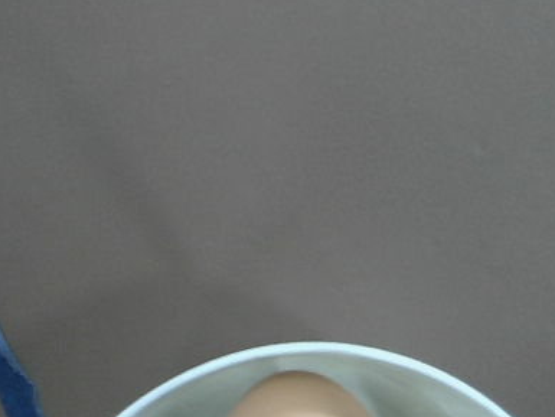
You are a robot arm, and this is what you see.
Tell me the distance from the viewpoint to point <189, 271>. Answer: about 18.4 cm
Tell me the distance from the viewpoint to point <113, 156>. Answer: about 18.2 cm
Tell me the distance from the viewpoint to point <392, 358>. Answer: about 13.9 cm
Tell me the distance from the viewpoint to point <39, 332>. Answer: about 18.1 cm
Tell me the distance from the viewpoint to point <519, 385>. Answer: about 18.9 cm
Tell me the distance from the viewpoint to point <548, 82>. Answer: about 18.9 cm
